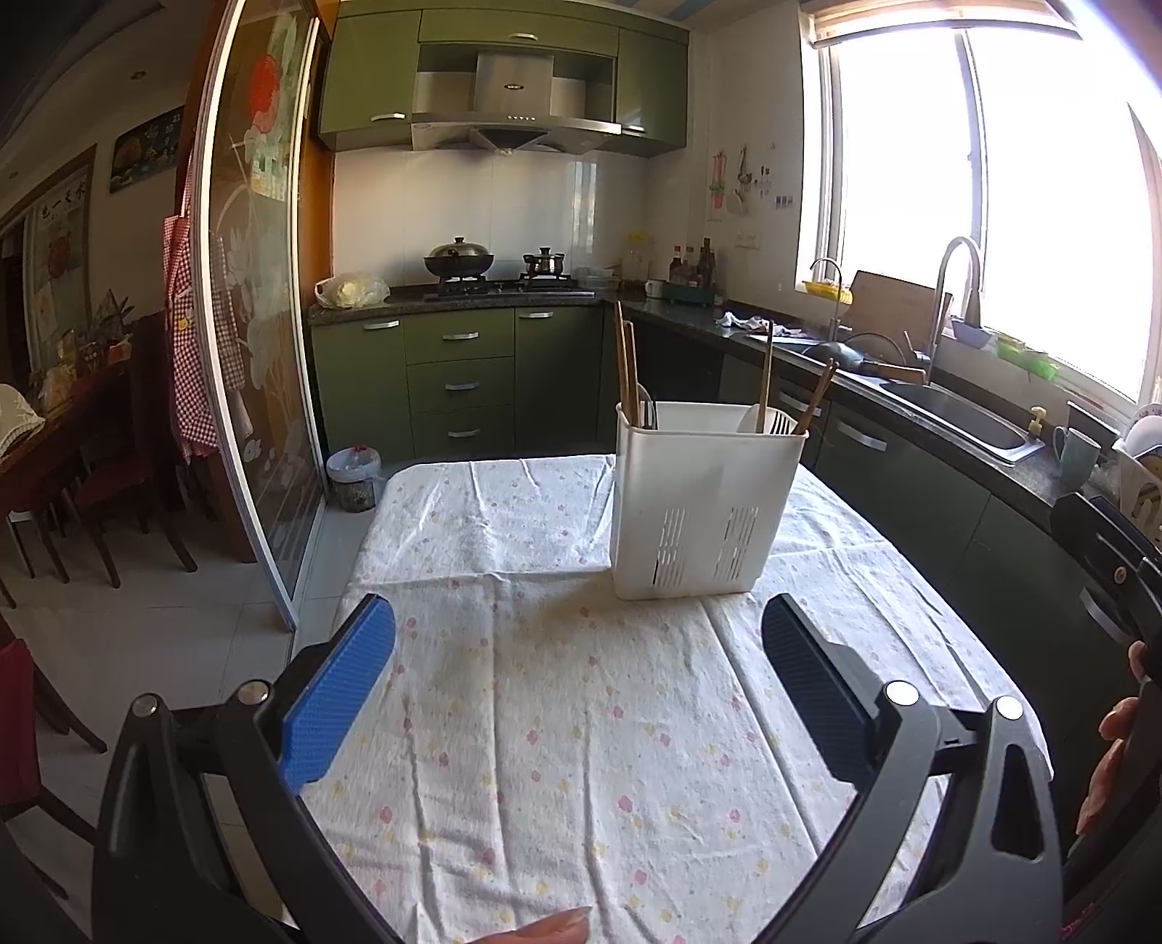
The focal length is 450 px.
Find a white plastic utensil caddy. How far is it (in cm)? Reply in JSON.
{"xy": [699, 493], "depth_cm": 32.5}
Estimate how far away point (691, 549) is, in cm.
35.1
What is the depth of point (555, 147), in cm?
189.5
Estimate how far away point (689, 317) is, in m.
1.475
